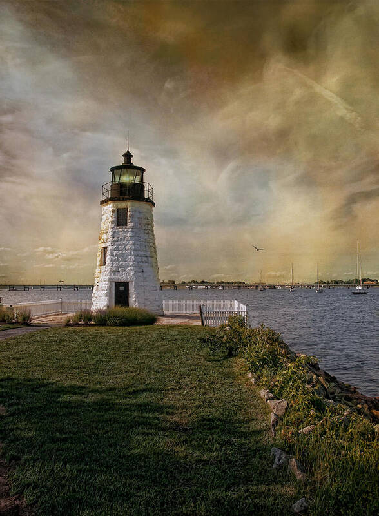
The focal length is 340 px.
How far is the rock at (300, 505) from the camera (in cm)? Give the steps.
Edge pixels: (293, 511), (308, 501)
Physical size ≈ 20.7 cm
Size in the image = √((308 - 293)² + (511 - 501)²) = 18 px
Depth = focal length · physical size / size in the image = 340 · 20.7 / 18 = 391.0 cm
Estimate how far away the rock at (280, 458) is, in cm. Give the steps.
Edge pixels: (274, 446), (274, 467)
Physical size ≈ 29.3 cm
Size in the image = 467 - 446 = 21 px
Depth = focal length · physical size / size in the image = 340 · 29.3 / 21 = 474.4 cm
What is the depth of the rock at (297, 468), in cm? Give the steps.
Edge pixels: (289, 459), (303, 480)
Physical size ≈ 34.3 cm
Size in the image = √((303 - 289)² + (480 - 459)²) = 25 px
Depth = focal length · physical size / size in the image = 340 · 34.3 / 25 = 466.5 cm
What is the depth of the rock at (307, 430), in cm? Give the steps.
Edge pixels: (300, 433), (315, 425)
Physical size ≈ 26.6 cm
Size in the image = √((315 - 300)² + (433 - 425)²) = 17 px
Depth = focal length · physical size / size in the image = 340 · 26.6 / 17 = 532.0 cm
